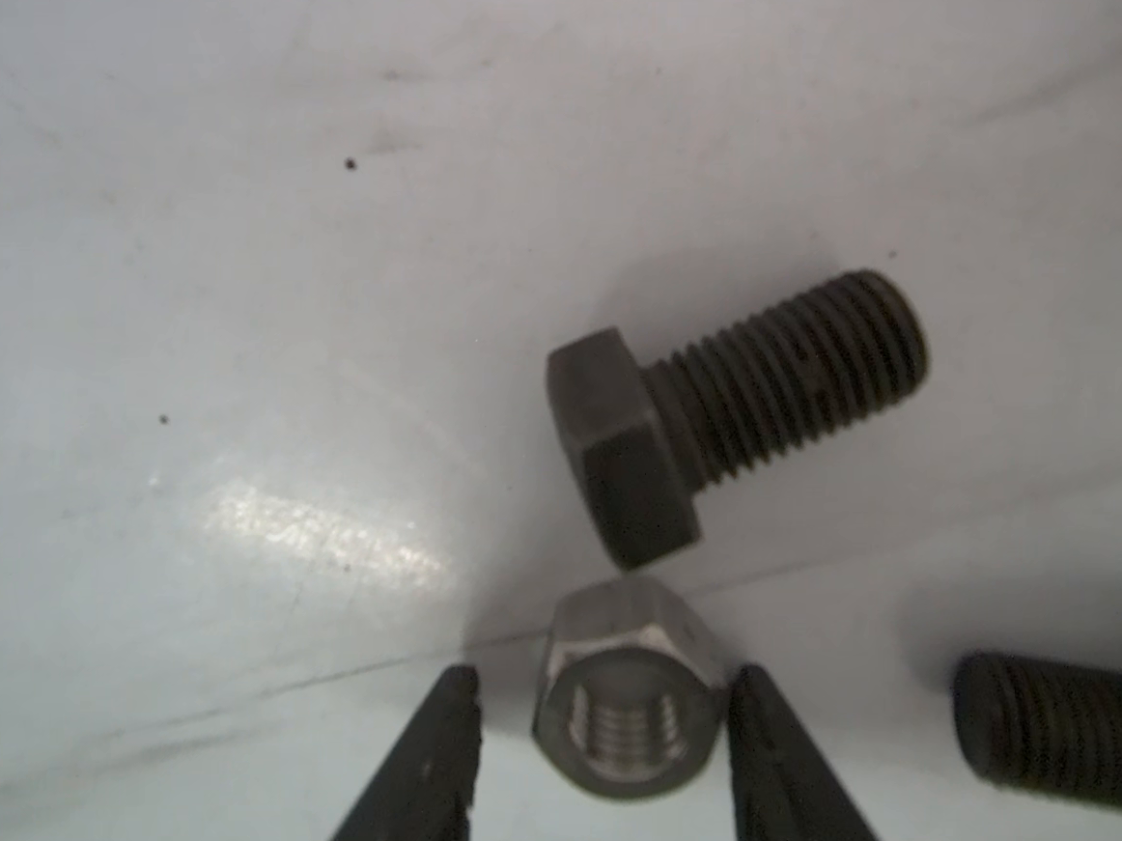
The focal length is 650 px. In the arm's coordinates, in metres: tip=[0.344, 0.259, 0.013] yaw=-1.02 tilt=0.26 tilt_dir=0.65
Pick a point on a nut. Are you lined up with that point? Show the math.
Nut: at (627, 718)
Where the gripper would land: (604, 712)
Offset right in the image ≈ 0.003 m
Offset up in the image ≈ 0.004 m
Image right, in the arm's axes = (cos(yaw), sin(yaw)) = (cos(-1.02), sin(-1.02)) = (0.523, -0.852)
Image up, in the arm's axes = (-sin(yaw), cos(yaw)) = (0.852, 0.523)
Move = offset right × image right + offset up × image up = 0.003 × (0.523, -0.852) + 0.004 × (0.852, 0.523) = (0.005, 0.000) m
New position = tip + move = (0.344, 0.259) + (0.005, 0.000) = (0.349, 0.259) m
Distance to move = √(0.005² + 0.000²) = 0.005 m
Lined up (within 0.02 m)? 0.005 < 0.02, so yes
